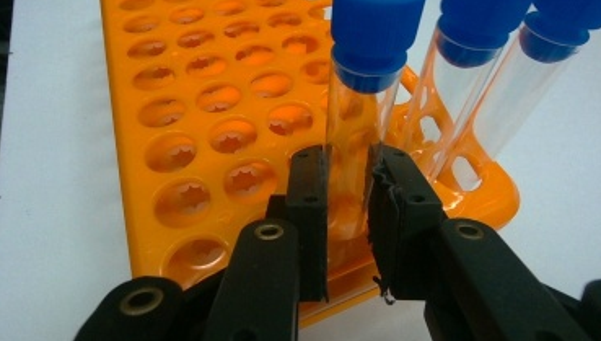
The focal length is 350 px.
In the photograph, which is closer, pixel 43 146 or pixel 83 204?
pixel 83 204

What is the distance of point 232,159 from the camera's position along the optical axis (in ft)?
0.412

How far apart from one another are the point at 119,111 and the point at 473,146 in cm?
12.7

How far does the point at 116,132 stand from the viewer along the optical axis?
13.6 cm

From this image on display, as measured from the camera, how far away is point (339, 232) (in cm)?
8.9

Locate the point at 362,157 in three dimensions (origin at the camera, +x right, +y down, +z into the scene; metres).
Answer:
(0.013, -0.003, 0.073)

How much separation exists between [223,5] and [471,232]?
0.568 feet

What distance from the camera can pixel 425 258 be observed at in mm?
77

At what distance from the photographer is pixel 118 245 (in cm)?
16.0

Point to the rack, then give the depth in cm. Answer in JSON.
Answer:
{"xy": [214, 132], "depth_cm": 13.4}

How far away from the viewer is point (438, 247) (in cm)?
7.0

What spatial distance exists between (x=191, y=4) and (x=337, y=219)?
15.9 centimetres

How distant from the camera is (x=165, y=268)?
8.8cm

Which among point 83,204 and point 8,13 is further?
point 8,13

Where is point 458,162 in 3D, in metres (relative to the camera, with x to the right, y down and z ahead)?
(0.046, -0.002, 0.101)

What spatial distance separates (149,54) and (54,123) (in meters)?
0.085

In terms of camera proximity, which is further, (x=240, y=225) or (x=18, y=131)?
(x=18, y=131)

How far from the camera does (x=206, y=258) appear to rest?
0.093 meters
